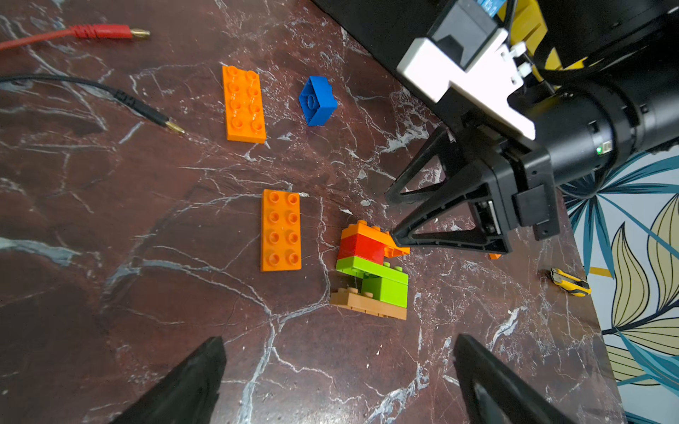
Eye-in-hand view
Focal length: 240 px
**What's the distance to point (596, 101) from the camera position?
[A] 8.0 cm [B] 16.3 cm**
[B]

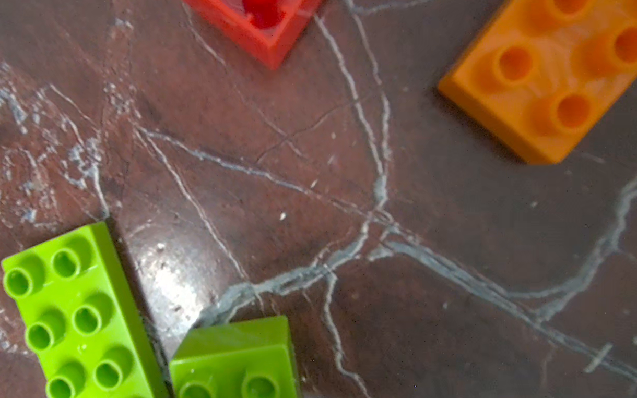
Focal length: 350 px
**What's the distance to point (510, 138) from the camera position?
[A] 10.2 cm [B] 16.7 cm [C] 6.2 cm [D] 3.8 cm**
[A]

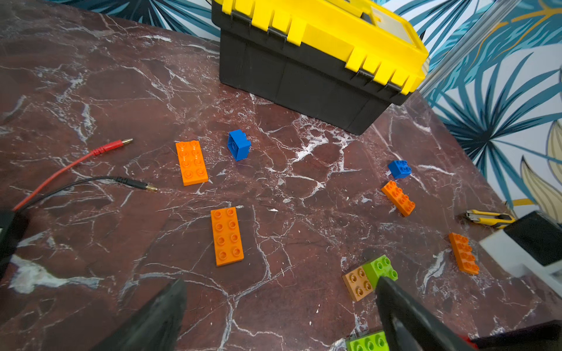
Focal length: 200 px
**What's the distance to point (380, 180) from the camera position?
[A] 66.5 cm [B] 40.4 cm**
[B]

